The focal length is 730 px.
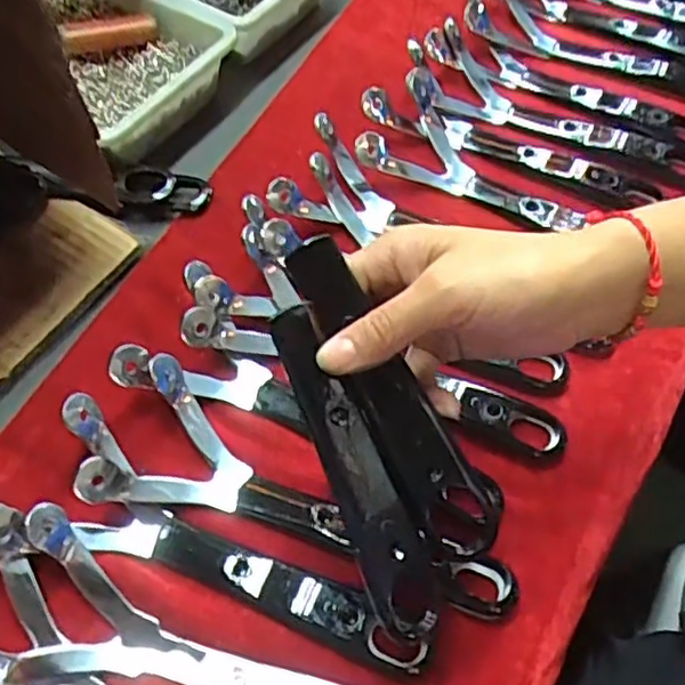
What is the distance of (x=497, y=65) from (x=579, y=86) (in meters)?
0.072

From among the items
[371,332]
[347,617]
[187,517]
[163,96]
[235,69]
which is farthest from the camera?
[235,69]

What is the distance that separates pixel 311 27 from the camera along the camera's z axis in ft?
2.160

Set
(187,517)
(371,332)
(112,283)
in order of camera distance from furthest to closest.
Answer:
(112,283) → (187,517) → (371,332)

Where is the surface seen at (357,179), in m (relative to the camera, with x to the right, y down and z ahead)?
(0.011, -0.116, 0.516)

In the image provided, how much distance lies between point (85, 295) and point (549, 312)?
29.9cm

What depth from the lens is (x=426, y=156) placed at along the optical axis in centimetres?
52.4

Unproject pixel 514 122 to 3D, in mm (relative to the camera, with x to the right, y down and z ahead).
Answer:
(130, -166, 547)

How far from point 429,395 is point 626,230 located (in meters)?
0.106

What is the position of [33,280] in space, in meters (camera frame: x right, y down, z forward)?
(-0.198, -0.040, 0.466)

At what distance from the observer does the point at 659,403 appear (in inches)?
17.43

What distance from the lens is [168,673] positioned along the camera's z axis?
0.348m

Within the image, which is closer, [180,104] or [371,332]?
[371,332]

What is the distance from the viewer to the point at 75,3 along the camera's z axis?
57.4 centimetres

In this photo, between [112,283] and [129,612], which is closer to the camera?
[129,612]

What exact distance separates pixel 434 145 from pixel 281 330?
0.295 metres

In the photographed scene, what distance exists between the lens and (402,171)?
0.517m

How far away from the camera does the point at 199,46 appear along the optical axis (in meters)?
0.573

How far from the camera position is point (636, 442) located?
431 mm

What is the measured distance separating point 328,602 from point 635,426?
0.698 feet

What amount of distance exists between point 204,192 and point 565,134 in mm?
268

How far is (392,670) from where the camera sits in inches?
13.62

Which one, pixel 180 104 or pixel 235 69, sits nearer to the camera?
pixel 180 104
